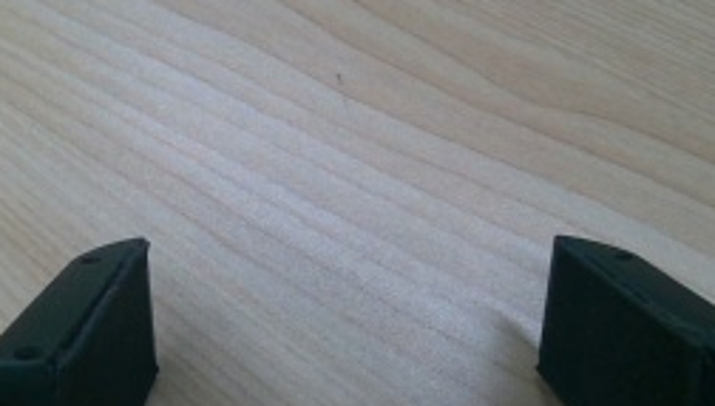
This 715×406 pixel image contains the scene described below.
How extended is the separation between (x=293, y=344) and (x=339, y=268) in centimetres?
1.7

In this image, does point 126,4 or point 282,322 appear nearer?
point 282,322

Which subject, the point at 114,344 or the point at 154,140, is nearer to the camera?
the point at 114,344

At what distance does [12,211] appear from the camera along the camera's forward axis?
0.114m

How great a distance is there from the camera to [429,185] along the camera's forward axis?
0.126m

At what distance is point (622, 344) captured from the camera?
0.250 ft

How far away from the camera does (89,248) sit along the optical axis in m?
0.112

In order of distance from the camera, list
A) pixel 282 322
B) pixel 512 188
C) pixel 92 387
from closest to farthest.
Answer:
pixel 92 387
pixel 282 322
pixel 512 188

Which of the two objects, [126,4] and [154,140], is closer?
[154,140]

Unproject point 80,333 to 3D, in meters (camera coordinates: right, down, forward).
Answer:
(-0.030, 0.014, 0.064)

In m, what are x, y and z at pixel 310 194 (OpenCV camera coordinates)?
(-0.010, -0.002, 0.123)

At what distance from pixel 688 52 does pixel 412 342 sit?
0.101 m

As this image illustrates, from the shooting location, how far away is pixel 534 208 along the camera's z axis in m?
0.125

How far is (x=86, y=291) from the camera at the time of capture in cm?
7.2

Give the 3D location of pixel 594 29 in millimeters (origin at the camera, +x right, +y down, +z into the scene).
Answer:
(56, -41, 156)

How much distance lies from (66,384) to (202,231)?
0.058 metres

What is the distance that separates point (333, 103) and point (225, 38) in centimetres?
3.2

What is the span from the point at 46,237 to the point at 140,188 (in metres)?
0.020

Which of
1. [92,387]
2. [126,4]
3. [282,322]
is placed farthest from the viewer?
[126,4]

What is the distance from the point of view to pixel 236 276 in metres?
0.111

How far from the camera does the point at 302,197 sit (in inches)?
4.80

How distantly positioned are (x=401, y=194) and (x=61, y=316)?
0.242 feet

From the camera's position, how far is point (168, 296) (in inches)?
4.24
